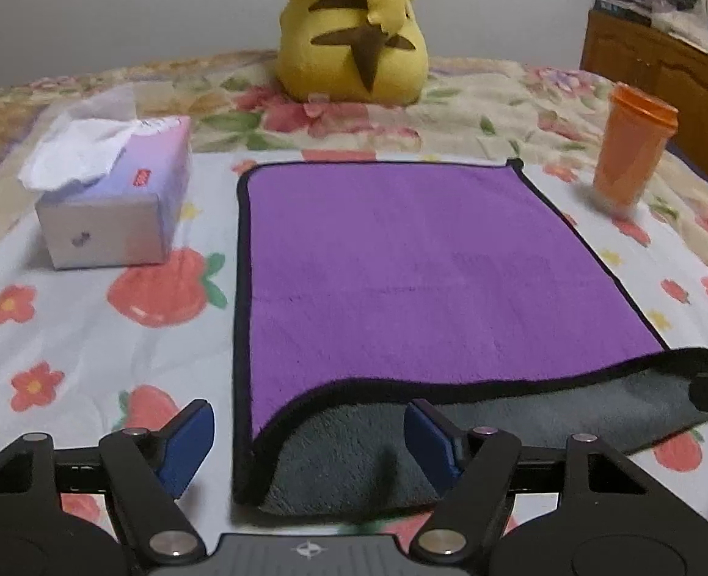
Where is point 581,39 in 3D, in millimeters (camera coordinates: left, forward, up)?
(-1024, 1599, 1087)

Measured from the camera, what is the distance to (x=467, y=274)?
313 mm

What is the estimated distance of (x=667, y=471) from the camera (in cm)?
20.1

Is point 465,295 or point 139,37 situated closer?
point 465,295

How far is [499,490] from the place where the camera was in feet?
0.246

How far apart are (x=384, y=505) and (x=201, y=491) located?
0.079 metres

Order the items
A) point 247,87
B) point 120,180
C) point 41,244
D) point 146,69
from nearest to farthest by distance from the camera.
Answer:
point 120,180 < point 41,244 < point 247,87 < point 146,69

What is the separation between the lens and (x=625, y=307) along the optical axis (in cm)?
30.6

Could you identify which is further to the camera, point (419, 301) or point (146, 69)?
point (146, 69)

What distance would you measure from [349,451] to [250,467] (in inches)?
1.49

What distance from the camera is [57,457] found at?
0.077 m

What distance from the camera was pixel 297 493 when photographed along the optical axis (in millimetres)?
156

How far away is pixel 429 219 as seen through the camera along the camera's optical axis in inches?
14.24

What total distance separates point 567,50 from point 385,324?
6.427 feet

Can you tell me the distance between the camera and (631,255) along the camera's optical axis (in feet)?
1.233

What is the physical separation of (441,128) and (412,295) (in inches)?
15.88

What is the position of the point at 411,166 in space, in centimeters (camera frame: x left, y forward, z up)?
(-5.8, 43.8, 12.0)

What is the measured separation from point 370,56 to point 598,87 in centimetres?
69.7

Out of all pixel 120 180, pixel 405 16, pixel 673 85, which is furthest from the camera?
pixel 673 85

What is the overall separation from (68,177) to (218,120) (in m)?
0.349

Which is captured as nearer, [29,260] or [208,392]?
[208,392]

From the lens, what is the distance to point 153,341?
23.7 cm

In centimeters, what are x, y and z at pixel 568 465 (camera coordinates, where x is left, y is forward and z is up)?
(-4.5, 8.2, -3.6)
